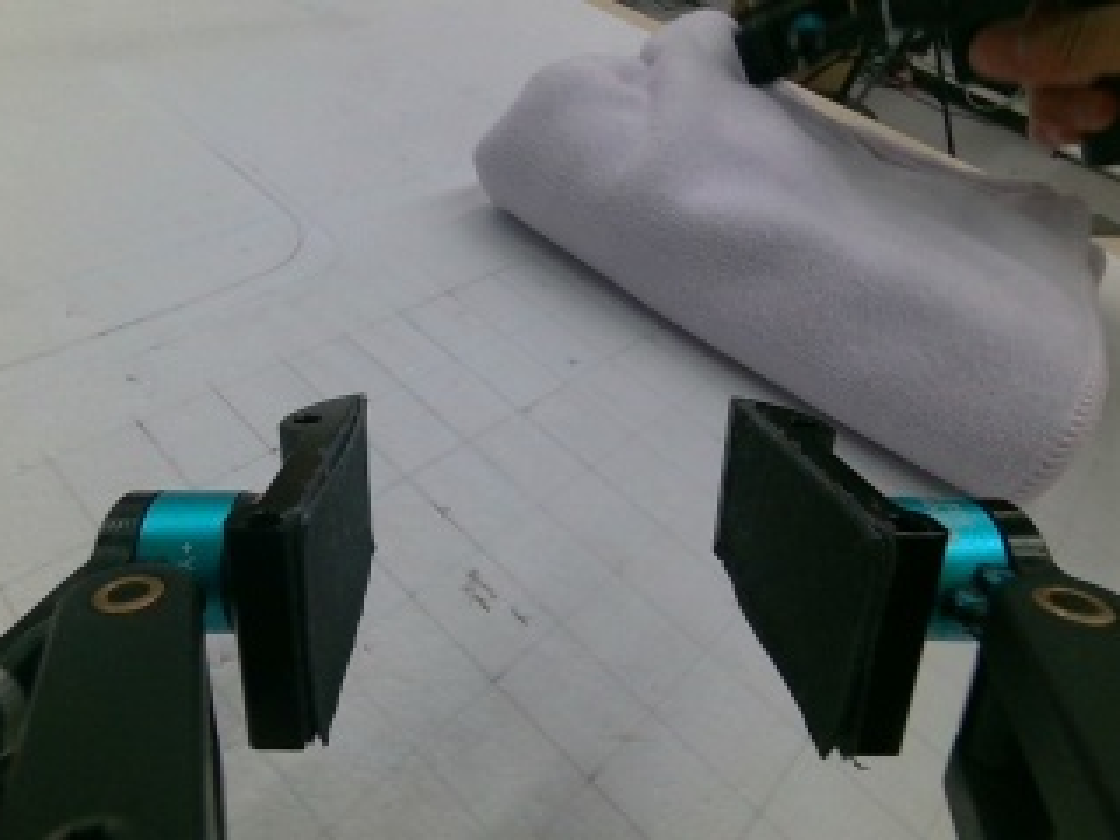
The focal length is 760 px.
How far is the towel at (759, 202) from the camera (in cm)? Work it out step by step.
True size ≈ 18.5 cm
Opposite edges: (533, 81), (1103, 388)
Size in the image = √((1103 - 533)² + (388 - 81)²) = 647 px
Depth = focal length · true size / size in the image = 760 · 18.5 / 647 = 21.7 cm
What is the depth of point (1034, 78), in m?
0.266
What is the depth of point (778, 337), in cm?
22.2
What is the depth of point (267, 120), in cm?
28.9
